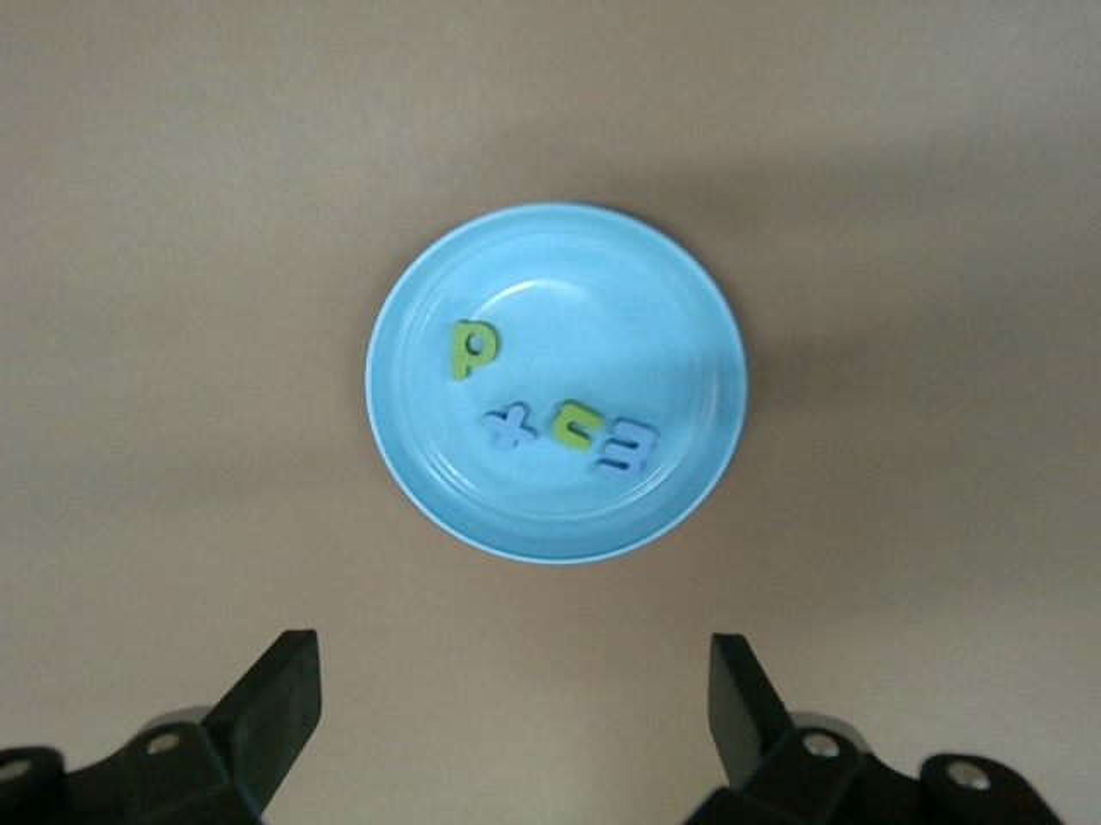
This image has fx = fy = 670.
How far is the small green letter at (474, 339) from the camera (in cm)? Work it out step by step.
True span ≈ 2.4 cm
Edge pixels: (474, 322), (474, 366)
Span in pixels = 366 - 322 = 44 px
Distance from the camera = focal length × true span / span in pixels = 670 × 2.4 / 44 = 36.5 cm
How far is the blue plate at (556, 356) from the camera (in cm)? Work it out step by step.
True span ≈ 19.7 cm
Edge pixels: (367, 383), (745, 383)
Span in pixels = 745 - 367 = 378 px
Distance from the camera = focal length × true span / span in pixels = 670 × 19.7 / 378 = 34.9 cm
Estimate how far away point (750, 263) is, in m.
0.347
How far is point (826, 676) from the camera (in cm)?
43.7
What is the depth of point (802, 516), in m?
0.397
